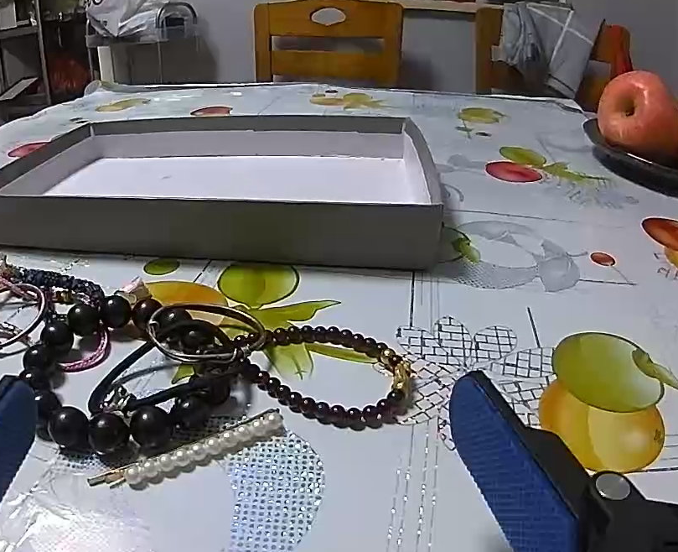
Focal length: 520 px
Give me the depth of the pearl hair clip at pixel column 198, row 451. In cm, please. 15.7 cm.
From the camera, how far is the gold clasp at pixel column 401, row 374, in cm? 19.6 cm.
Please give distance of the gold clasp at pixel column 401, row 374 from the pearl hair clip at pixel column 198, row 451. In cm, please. 8.1 cm.
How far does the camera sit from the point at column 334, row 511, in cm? 14.5 cm.
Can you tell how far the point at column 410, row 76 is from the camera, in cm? 141.0 cm.
